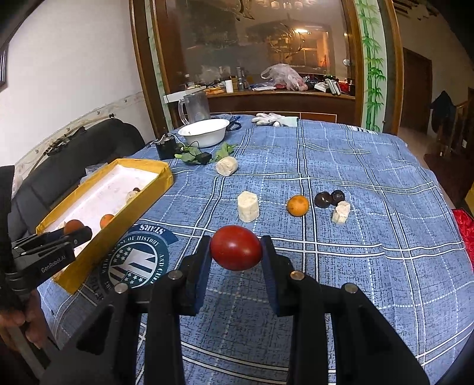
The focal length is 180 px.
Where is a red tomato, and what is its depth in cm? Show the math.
Location: (236, 248)
Opposite edges: (210, 248), (261, 248)
Size in pixels = 261 - 210 = 51 px
Real size ~ 3.0 cm
Distance = focal length * real size / size in pixels = 180 * 3.0 / 51 = 10.6 cm
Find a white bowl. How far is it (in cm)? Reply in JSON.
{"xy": [201, 138], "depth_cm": 45.6}
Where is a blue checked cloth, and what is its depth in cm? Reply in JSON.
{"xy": [379, 248], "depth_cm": 17.9}
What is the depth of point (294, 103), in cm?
81.9
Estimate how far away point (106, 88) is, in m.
1.022
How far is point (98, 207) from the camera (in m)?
0.331
